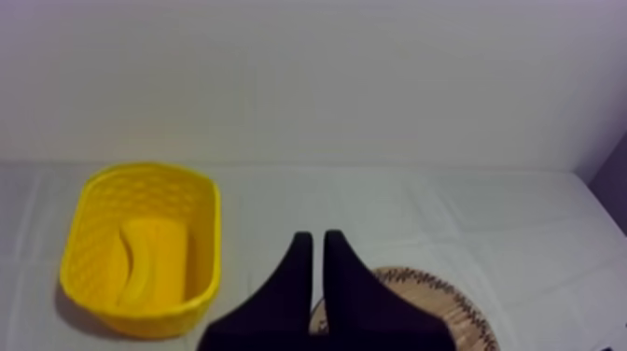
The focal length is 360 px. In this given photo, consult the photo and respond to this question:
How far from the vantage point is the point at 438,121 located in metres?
0.74

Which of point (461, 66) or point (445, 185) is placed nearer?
point (461, 66)

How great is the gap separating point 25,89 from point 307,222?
0.57 metres

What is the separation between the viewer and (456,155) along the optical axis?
826 mm

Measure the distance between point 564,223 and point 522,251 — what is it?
10.37 inches

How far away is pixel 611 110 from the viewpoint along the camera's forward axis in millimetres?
852

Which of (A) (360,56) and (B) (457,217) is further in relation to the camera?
(B) (457,217)

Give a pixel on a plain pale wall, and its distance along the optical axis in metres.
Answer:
(316, 83), 0.611 metres

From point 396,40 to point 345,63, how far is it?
0.324 ft

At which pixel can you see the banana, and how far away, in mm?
(140, 267), 471 mm

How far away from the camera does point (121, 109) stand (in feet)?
1.79

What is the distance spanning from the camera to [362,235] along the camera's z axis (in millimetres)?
648

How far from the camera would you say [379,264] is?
60.2cm

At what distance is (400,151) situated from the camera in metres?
0.77

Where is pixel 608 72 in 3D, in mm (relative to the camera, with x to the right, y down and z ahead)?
(844, -302, 738)

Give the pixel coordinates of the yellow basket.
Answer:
(210,233)

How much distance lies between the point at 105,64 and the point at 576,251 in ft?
3.63

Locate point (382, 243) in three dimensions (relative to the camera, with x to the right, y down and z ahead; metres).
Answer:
(0.126, 0.118, 0.641)

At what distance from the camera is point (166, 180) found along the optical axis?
19.08 inches

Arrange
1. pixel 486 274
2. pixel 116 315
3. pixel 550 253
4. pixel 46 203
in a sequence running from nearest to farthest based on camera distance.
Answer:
pixel 116 315 < pixel 46 203 < pixel 486 274 < pixel 550 253
